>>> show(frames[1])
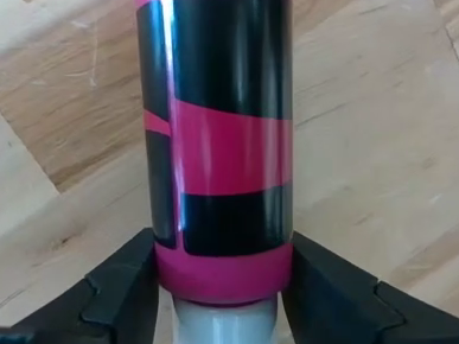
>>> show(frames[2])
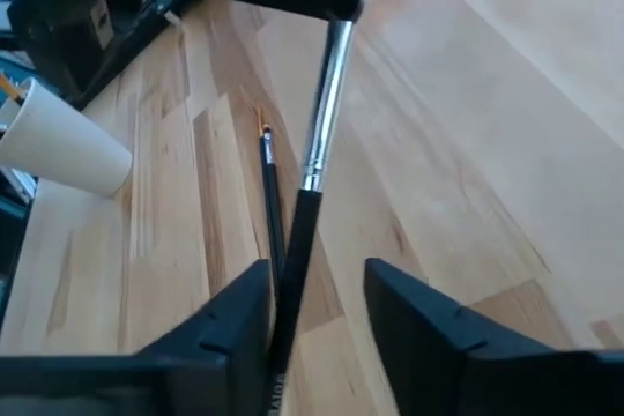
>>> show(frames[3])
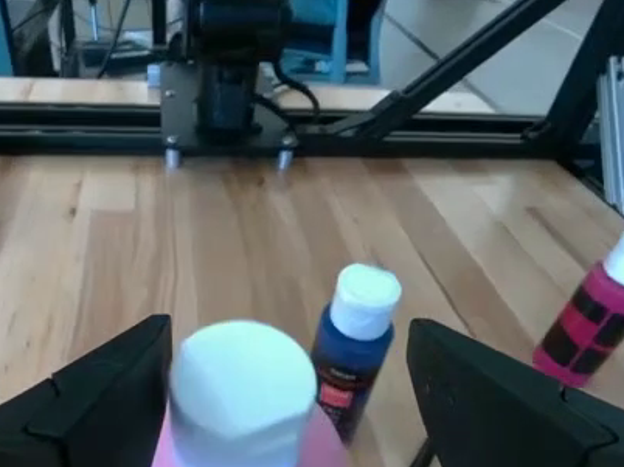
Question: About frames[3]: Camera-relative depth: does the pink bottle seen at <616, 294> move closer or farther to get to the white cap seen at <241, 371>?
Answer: closer

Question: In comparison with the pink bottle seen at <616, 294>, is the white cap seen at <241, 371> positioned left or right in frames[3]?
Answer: left

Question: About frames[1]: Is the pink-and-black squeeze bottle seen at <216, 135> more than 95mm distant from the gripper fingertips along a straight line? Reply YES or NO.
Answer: NO

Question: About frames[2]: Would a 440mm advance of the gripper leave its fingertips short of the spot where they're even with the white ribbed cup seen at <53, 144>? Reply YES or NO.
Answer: NO

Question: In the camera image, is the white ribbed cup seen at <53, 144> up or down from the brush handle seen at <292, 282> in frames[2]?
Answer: up

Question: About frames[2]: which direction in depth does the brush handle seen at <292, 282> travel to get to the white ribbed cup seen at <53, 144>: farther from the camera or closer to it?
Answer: farther

